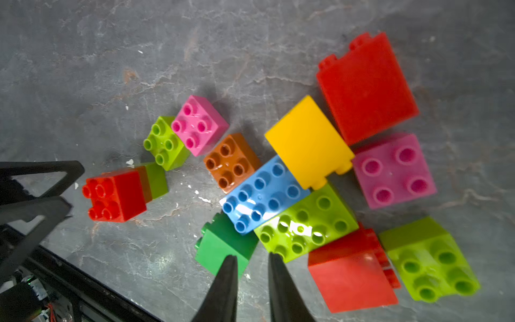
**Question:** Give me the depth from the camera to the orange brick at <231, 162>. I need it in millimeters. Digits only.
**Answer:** 131

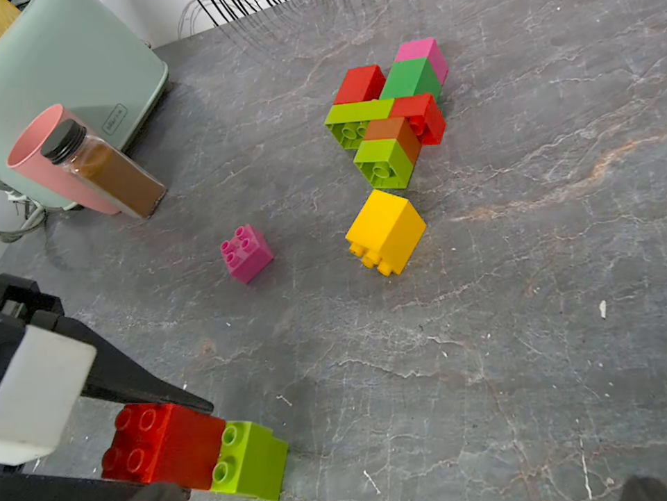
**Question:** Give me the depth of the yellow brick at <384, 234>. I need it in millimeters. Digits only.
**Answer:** 299

